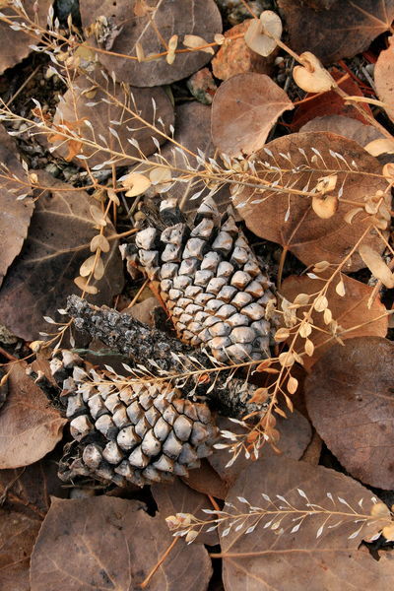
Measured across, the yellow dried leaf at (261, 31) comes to 0.009 meters.
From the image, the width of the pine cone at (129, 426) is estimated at 0.027 meters.
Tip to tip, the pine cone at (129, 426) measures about 0.042 meters.
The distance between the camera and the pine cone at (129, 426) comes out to 0.286 meters.
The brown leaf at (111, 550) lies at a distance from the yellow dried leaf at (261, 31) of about 0.146 meters.
